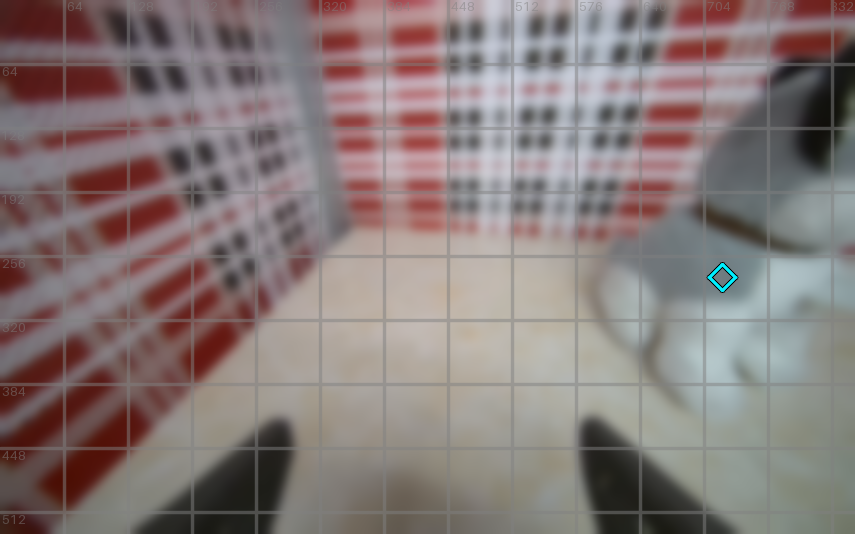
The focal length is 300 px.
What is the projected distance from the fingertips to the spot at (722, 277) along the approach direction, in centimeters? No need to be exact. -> approximately 13 centimetres
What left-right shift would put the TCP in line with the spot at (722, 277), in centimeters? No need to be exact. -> right by 21 centimetres
